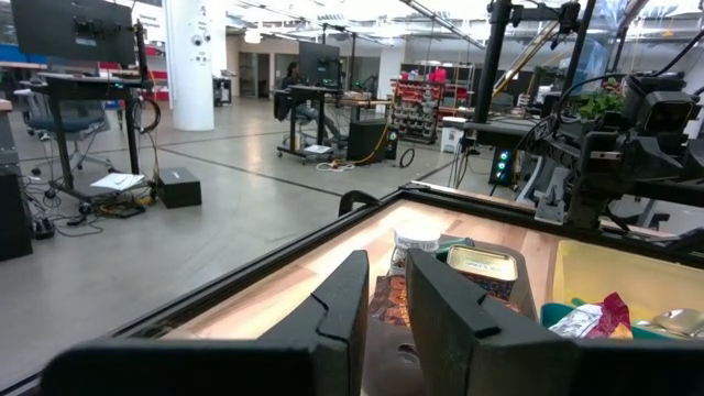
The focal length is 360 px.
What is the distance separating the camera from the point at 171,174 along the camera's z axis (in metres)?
3.022

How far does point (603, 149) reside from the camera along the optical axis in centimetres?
49.9

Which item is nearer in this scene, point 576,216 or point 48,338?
point 576,216

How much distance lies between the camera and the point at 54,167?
3221 mm

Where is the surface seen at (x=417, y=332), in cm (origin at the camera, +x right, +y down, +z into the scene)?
(1.6, 3.4, 9.2)

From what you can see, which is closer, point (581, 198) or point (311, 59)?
point (581, 198)

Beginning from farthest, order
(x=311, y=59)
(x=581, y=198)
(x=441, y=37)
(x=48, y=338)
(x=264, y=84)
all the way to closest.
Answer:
(x=264, y=84)
(x=441, y=37)
(x=311, y=59)
(x=48, y=338)
(x=581, y=198)

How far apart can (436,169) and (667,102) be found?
423.1 centimetres

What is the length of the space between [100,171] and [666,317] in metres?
3.953

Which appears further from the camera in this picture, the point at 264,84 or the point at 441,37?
the point at 264,84

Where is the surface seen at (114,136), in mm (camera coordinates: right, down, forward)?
(-2960, -795, 4350)

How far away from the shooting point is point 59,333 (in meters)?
1.492

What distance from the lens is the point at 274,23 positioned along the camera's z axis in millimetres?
5779

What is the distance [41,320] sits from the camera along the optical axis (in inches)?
61.25

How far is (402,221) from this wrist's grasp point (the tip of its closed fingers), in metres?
0.582

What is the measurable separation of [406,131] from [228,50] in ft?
11.069

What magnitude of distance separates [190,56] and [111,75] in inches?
104.99

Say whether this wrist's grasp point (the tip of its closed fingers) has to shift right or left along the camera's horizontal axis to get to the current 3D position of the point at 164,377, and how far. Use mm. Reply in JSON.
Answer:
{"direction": "left", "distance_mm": 30}

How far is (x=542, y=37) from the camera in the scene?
109.7 cm

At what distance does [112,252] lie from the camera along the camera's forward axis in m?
2.136

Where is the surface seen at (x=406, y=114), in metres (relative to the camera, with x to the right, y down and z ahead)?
(0.786, -1.328, 5.473)

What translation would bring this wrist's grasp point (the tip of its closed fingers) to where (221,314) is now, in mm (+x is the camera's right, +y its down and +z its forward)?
(-153, 101, 269)

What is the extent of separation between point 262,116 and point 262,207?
3925mm

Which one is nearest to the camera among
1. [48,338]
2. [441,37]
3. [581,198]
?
[581,198]

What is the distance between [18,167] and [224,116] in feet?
13.986

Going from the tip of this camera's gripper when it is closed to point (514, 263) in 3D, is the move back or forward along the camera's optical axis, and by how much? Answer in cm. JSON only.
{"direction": "forward", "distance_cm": 24.2}

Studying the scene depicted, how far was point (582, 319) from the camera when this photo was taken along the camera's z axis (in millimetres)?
224
